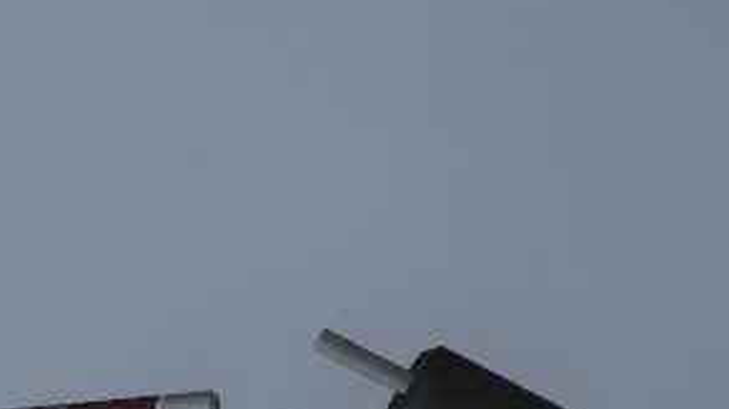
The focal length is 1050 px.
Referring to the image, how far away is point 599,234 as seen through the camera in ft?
0.639

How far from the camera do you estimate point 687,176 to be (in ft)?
0.630

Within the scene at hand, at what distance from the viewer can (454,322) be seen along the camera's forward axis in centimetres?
19.9

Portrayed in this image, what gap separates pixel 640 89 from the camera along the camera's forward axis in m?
0.189
